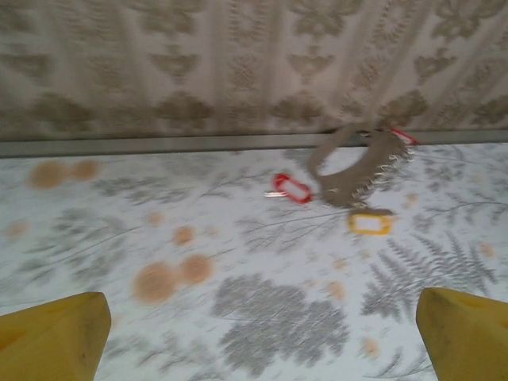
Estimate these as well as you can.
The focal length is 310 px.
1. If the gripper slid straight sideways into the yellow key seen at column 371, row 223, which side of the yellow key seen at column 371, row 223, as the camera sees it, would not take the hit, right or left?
right
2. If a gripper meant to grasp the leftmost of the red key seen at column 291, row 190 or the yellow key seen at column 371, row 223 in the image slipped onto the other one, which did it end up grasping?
the yellow key
